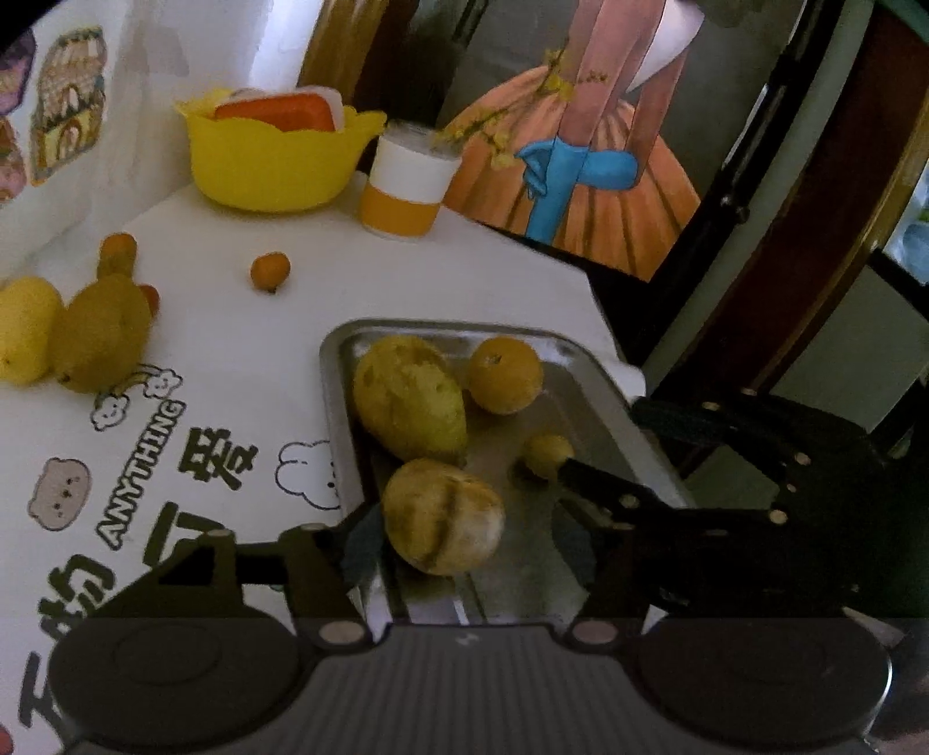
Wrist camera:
Prompt: A laser rangefinder at the camera fires one pulse that strikes both the white-and-orange cup and the small yellow fruit at column 546, row 453. Does the reflection off the white-and-orange cup come back earlier?
(1) no
(2) yes
Response: 1

Prompt: As a diptych made by cutting this image in two, which panel shows the part of the yellow bowl at column 272, row 162, left or right?
(1) left
(2) right
Response: 1

